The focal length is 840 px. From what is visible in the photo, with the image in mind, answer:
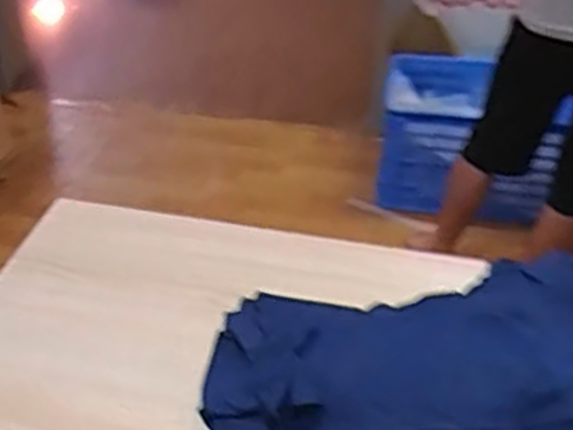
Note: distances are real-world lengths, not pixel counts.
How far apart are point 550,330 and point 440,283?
18.8 centimetres

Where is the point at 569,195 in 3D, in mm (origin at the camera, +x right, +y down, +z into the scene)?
(711, -45, 2273)

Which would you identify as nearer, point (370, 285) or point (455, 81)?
point (370, 285)

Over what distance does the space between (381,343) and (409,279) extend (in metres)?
0.17

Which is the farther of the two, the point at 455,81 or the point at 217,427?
the point at 455,81

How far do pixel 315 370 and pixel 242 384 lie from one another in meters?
0.09

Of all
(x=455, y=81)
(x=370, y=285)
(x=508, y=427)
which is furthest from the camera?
(x=455, y=81)

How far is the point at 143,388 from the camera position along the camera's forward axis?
1.07 meters

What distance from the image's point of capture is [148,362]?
43.54 inches

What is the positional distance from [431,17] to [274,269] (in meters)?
1.77

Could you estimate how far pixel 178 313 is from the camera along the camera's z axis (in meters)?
1.18

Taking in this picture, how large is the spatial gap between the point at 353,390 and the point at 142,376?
0.917 ft

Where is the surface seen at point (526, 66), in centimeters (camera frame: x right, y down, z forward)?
(54.7, -34.3, 206.9)

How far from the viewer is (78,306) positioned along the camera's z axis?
1187 millimetres

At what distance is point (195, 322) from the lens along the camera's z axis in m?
1.17

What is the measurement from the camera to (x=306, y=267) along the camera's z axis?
49.96 inches

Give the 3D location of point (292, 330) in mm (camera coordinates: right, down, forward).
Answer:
(5, 156, 1126)

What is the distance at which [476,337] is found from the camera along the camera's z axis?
1071 mm

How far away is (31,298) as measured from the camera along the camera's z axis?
47.03 inches

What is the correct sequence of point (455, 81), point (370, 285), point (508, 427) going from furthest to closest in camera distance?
point (455, 81)
point (370, 285)
point (508, 427)

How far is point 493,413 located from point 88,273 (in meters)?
0.62

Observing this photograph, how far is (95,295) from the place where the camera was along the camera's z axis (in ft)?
3.98
